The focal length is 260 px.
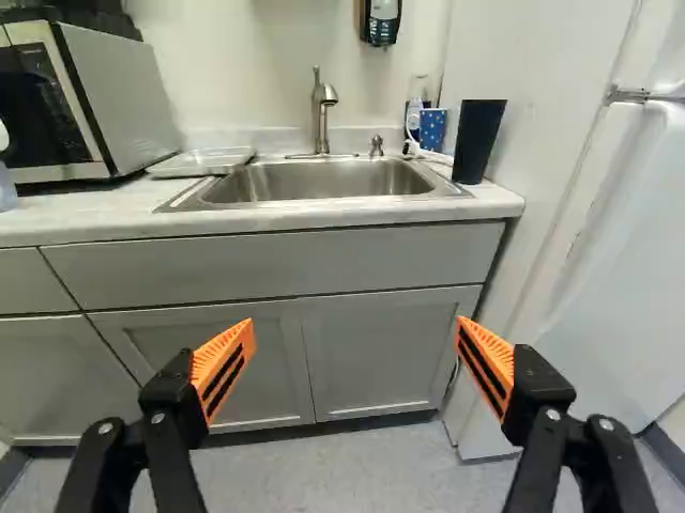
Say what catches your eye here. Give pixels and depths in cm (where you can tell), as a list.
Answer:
- dark cup (475,142): 55.3 cm
- pale desk (108,213): 47.9 cm
- stainless-steel sink (311,183): 89.5 cm
- curved metal faucet (320,108)

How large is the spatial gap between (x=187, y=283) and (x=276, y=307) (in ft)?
0.611

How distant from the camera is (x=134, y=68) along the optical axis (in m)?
0.658

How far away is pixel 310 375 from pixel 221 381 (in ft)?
2.165

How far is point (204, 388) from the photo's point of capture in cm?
12.3

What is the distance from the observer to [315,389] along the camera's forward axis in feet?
2.574

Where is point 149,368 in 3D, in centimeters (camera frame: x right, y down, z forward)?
(-51.9, 26.1, 64.9)

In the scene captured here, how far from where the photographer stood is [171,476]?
0.085 meters

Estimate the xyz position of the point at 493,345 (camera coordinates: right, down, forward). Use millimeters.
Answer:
(80, 45, 144)

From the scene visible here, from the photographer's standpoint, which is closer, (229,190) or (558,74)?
(558,74)

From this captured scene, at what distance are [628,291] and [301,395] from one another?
823 millimetres

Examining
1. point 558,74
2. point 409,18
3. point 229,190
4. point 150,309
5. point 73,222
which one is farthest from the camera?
point 409,18

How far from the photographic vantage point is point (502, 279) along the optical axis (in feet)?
1.945

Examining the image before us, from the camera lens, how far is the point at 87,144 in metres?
0.539

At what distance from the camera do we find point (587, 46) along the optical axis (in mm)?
365

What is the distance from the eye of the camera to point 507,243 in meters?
0.572

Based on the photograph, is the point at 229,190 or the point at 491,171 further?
the point at 229,190

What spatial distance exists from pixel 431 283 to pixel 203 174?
2.170ft
